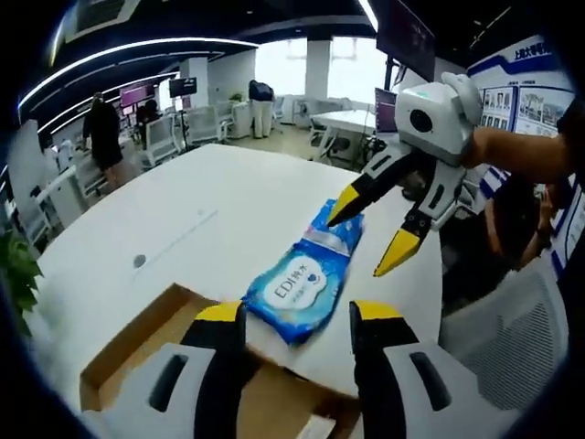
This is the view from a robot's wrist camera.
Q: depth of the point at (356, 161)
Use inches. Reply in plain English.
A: The z-distance from the camera to the point at (356, 161) is 96.7 inches.
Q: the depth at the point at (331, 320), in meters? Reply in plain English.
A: The distance between the lens and the point at (331, 320) is 0.269 meters.
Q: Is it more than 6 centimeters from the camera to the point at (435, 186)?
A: yes
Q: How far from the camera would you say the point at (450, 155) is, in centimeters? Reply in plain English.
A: The distance between the lens and the point at (450, 155) is 12.6 centimeters.
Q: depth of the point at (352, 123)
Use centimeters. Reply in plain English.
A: Looking through the camera, the point at (352, 123) is about 182.8 centimeters away.
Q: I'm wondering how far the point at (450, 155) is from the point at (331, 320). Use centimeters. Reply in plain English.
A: The vector from the point at (331, 320) to the point at (450, 155) has a length of 27.2 centimeters.
